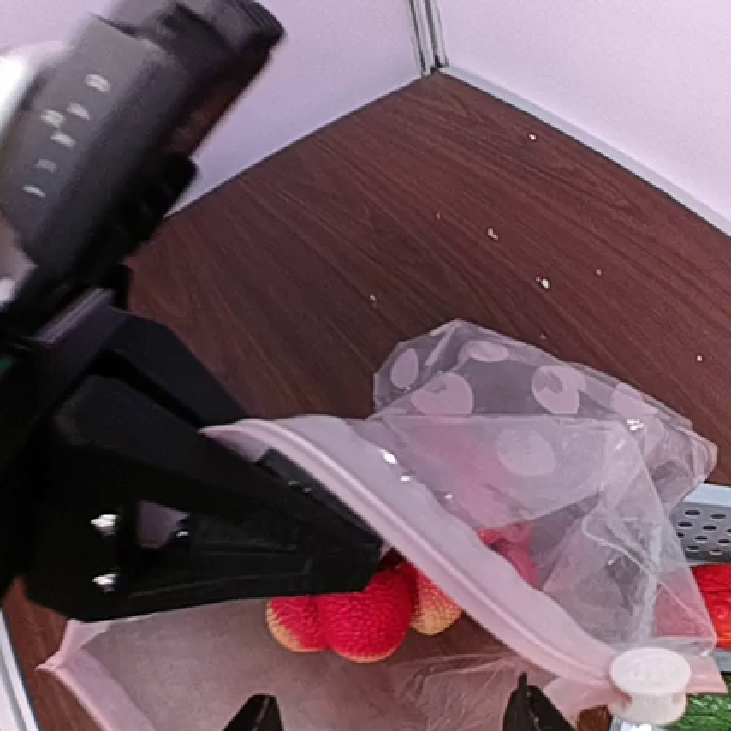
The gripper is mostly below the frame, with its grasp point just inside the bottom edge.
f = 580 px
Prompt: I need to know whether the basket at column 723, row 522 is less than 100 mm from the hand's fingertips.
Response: No.

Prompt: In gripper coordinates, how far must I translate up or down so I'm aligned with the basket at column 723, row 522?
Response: Down by 78 mm.

